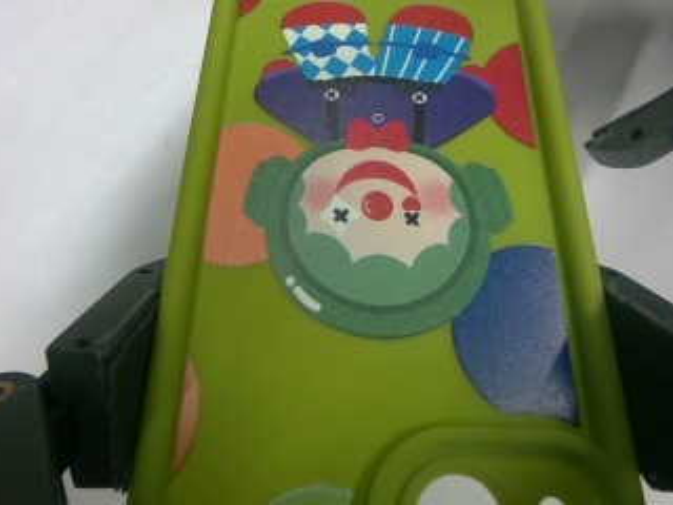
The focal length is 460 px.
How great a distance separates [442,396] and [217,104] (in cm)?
6.5

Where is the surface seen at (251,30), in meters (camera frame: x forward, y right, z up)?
(0.093, -0.018, 0.046)

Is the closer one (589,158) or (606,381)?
(606,381)

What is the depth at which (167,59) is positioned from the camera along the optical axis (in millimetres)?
185

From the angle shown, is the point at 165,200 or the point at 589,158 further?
the point at 589,158

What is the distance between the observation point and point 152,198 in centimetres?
16.3

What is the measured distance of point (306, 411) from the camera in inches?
2.63

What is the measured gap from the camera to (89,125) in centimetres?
17.2

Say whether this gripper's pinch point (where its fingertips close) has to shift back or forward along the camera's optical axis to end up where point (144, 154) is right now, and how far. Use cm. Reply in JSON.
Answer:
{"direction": "forward", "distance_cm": 5.7}

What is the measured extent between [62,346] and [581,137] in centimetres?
19.6

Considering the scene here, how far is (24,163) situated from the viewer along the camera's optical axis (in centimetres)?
16.4

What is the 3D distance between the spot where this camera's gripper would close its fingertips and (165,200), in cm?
9.0

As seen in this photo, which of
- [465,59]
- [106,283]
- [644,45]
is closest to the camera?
[465,59]

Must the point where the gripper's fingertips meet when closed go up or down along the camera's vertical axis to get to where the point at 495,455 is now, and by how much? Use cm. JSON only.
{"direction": "down", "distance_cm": 2.2}

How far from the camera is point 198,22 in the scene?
0.192 meters

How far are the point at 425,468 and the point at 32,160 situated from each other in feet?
0.569

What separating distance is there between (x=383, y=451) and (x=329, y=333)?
0.061 ft

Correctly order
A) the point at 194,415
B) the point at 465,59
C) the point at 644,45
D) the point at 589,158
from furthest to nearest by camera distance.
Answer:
1. the point at 644,45
2. the point at 589,158
3. the point at 465,59
4. the point at 194,415

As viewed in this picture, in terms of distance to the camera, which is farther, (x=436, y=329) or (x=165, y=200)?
(x=165, y=200)

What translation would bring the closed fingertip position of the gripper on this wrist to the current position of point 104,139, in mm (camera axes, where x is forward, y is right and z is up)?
(57, -96, 49)

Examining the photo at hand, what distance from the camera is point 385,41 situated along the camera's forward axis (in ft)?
0.298

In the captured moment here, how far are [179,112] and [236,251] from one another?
0.124m

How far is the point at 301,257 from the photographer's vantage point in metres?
0.075

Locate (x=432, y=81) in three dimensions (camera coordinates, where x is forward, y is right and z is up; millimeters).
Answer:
(87, 18, 33)

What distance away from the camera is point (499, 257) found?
0.247 feet

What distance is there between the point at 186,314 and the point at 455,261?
0.044m

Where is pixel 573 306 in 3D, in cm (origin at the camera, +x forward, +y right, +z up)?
(7.2, 3.7, -0.8)
